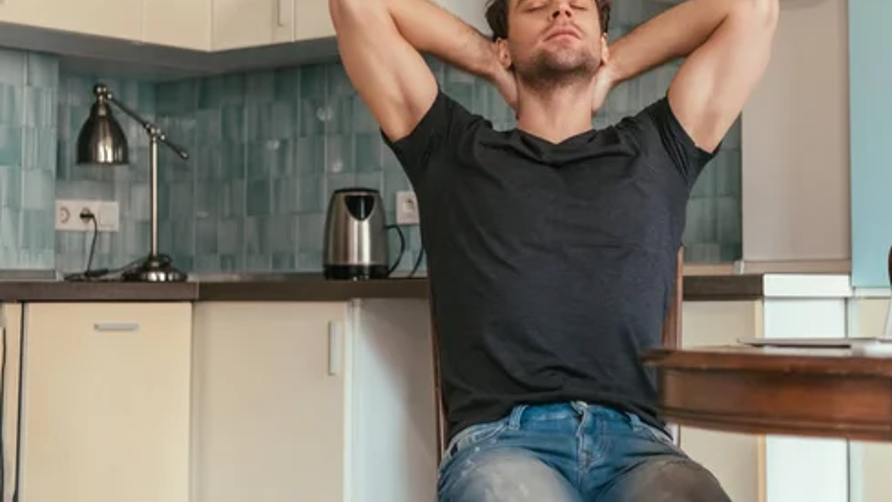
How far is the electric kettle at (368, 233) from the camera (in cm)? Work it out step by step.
Opposite edges: (364, 187), (364, 279)
Real size ≈ 22.3 cm
Size in the image = 279 − 187 = 92 px
Focal length ≈ 1670 px
Depth = focal length × real size / size in the image = 1670 × 22.3 / 92 = 404.8 cm
